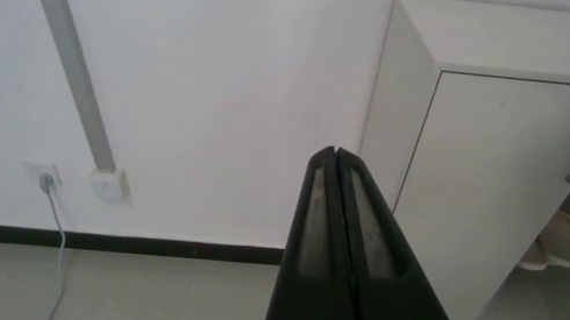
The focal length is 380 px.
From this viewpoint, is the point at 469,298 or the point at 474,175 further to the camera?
the point at 469,298

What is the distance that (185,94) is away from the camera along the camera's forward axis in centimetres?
74.5

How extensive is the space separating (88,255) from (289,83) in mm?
750

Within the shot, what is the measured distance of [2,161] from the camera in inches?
34.86

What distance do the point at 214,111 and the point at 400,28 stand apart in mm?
386

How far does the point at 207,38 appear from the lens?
2.225 feet

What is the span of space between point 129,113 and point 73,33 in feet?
0.550

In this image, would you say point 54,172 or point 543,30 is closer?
point 543,30

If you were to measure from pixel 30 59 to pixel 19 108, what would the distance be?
0.127 meters

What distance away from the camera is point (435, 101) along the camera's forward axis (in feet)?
1.340

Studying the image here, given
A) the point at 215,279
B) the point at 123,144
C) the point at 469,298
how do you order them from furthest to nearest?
1. the point at 215,279
2. the point at 123,144
3. the point at 469,298

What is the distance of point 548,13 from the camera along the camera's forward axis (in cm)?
56.6

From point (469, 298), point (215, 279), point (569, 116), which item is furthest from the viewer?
point (215, 279)

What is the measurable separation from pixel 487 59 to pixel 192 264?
0.880m

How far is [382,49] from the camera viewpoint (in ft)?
2.183

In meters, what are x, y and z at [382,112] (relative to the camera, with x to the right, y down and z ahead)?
(0.160, -0.078, 0.623)

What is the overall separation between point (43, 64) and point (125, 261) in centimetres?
54.2

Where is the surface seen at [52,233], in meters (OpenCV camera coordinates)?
(-0.614, 0.195, 1.026)

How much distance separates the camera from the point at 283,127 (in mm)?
775

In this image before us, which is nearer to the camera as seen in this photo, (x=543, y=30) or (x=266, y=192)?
(x=543, y=30)

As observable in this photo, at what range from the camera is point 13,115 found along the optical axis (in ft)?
2.646

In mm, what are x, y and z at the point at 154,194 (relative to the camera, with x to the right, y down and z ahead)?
(-310, 84, 915)

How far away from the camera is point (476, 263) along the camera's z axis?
60.4 centimetres
